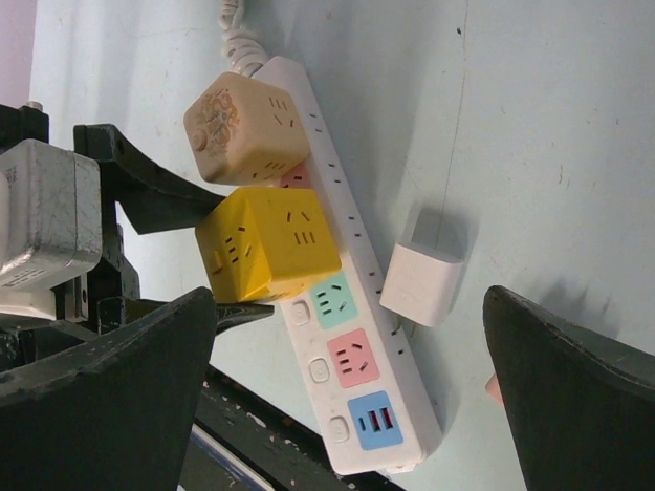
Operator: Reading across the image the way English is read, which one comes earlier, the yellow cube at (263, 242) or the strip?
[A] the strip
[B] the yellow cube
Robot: [B]
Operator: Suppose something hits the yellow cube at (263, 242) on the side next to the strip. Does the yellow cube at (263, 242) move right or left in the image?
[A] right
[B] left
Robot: [B]
